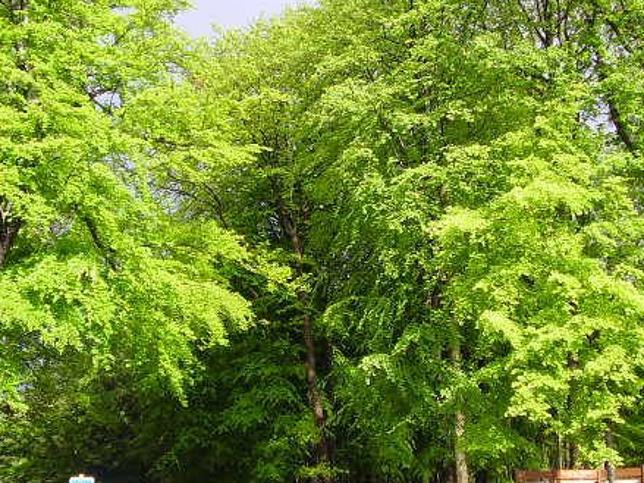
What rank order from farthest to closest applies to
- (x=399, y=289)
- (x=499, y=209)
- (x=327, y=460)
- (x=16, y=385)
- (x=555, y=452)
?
(x=555, y=452) → (x=327, y=460) → (x=399, y=289) → (x=499, y=209) → (x=16, y=385)

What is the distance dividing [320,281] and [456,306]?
8.53m

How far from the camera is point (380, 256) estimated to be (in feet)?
93.5

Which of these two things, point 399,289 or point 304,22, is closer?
point 399,289

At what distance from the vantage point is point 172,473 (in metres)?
39.6

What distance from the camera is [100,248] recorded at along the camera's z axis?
23.4m

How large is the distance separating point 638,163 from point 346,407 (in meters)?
12.6

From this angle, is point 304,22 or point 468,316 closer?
point 468,316

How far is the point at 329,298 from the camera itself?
35.1 m

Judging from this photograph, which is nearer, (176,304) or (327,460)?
(176,304)

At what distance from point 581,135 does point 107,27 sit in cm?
1372

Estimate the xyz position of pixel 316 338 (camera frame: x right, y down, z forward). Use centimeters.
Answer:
(-26, 412, 3721)

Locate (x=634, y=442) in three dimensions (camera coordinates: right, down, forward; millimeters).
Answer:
(10848, 6989, 30988)

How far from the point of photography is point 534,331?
22375 millimetres

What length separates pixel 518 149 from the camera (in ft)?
84.2

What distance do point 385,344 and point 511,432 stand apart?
17.4 ft

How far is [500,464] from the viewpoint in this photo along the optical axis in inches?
1278

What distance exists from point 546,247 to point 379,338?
7.33m

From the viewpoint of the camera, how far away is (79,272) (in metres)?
21.5

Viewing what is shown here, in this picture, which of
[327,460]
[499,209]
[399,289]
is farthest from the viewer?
[327,460]

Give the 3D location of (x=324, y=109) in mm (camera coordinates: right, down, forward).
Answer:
(96, -4516, 29904)

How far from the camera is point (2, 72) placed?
21.3 metres

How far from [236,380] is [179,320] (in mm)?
11702
